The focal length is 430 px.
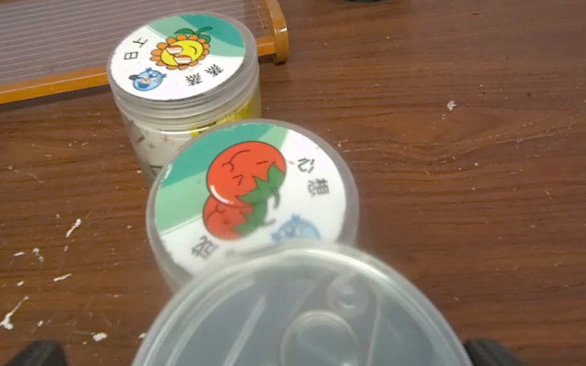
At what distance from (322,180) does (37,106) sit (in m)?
0.292

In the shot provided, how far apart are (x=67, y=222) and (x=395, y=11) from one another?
0.352 meters

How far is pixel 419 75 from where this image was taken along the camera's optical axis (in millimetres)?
370

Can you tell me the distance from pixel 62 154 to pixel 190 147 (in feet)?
0.587

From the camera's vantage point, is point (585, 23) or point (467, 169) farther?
point (585, 23)

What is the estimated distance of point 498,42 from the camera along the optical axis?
15.72 inches

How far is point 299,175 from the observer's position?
187 millimetres

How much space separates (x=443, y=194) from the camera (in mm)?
295

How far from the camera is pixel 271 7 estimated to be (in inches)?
14.05

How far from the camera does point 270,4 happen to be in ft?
1.175

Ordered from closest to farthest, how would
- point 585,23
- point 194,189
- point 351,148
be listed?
point 194,189, point 351,148, point 585,23

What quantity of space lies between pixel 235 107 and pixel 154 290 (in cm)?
11.1

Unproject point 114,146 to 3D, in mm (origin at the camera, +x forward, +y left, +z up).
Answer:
(324, 141, 27)

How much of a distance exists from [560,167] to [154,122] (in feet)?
0.873

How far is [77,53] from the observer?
0.370 m

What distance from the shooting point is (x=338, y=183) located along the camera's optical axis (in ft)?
0.600

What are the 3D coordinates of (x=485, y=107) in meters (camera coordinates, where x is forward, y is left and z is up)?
(0.347, -0.148, 0.057)

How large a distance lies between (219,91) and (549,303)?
20.1 centimetres

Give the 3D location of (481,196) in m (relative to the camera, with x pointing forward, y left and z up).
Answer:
(0.294, -0.119, -0.006)

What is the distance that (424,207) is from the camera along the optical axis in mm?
289

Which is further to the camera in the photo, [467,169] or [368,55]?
[368,55]

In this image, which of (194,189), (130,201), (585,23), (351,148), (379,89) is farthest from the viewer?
(585,23)

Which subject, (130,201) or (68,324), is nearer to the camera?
(68,324)
